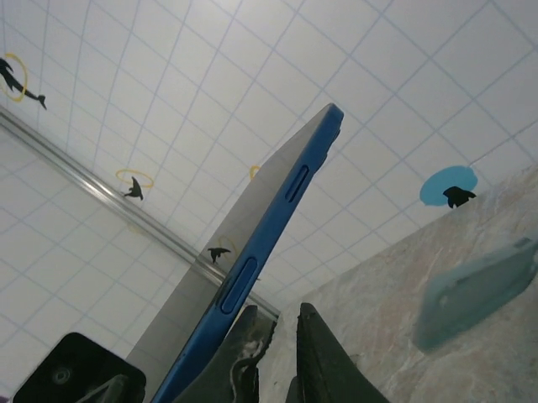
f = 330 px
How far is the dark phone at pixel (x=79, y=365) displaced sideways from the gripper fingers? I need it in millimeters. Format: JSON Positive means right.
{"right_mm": -103}
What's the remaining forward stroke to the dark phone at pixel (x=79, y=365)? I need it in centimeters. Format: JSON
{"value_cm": 4.3}
